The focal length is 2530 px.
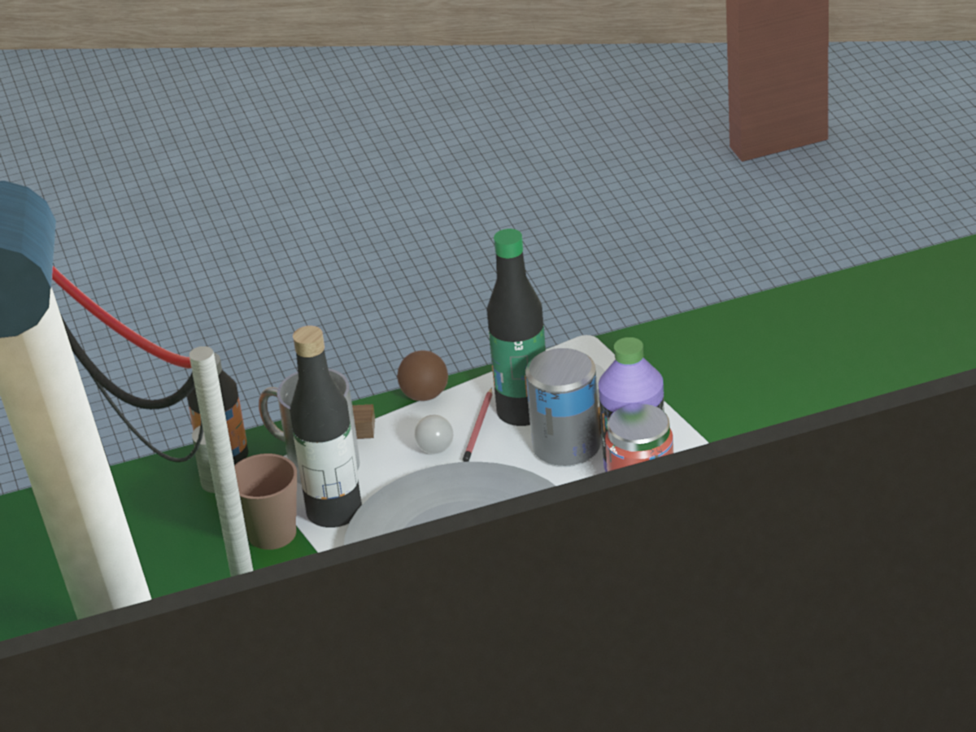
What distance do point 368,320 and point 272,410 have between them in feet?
0.943

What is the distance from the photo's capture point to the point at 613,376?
8.572 ft

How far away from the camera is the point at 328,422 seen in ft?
8.438

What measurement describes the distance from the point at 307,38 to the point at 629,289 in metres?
1.140

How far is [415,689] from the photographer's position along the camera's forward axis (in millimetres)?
2121

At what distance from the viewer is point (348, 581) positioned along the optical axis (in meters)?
2.029

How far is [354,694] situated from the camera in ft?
6.894

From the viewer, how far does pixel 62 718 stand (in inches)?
79.23

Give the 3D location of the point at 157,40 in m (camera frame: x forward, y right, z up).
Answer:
(5.337, -0.698, 0.688)

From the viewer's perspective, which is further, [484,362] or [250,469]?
[484,362]

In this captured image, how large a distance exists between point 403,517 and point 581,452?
204mm

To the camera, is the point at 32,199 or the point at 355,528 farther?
the point at 355,528

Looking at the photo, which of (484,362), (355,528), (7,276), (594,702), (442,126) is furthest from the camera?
(442,126)

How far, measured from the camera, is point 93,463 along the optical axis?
6.820ft

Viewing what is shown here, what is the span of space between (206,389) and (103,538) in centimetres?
23.7

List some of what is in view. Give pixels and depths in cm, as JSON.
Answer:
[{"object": "bottle", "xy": [323, 437], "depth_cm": 258.1}, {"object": "cup", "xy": [267, 499], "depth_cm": 258.1}]

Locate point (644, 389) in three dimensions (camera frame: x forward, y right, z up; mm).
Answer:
(2608, 162, -24)

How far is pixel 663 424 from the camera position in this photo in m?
2.568
